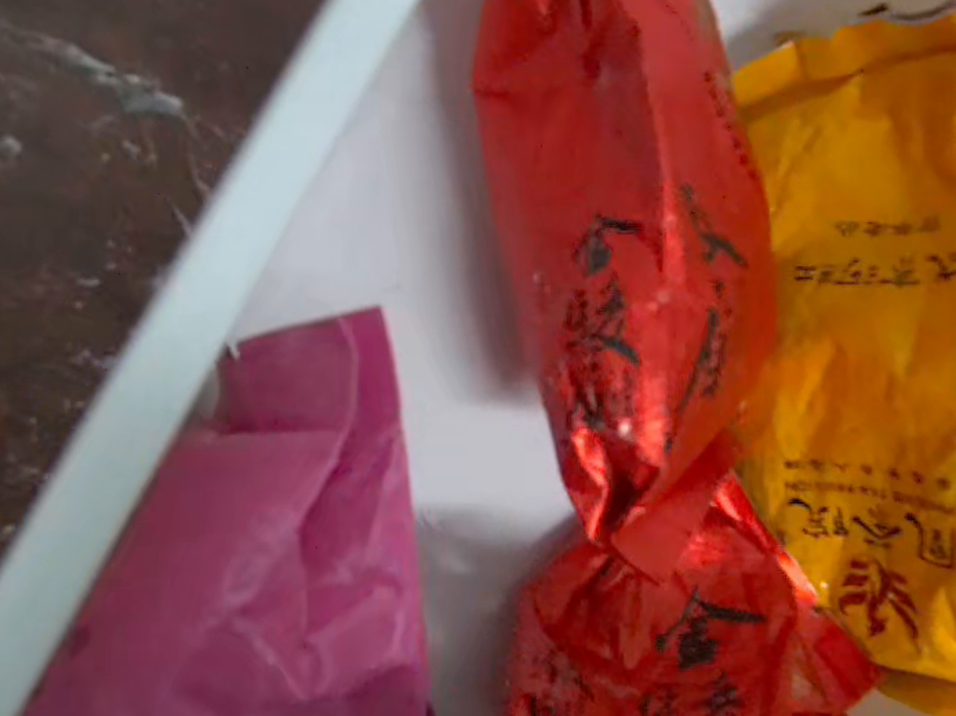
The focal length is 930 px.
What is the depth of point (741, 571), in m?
0.15
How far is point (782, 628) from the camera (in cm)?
13.9
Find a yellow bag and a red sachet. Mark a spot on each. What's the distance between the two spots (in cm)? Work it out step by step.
Yellow bag: pixel (935, 431), depth ~ 13.9 cm
Red sachet: pixel (622, 173), depth ~ 12.3 cm
Difference in the image plane ~ 6.1 cm
Depth difference = 13.9 - 12.3 = 1.6 cm
Total distance = sqrt(difference in the image plane**2 + depth difference**2) = sqrt(6.1**2 + 1.6**2) = 6.3 cm
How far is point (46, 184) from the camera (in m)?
0.13
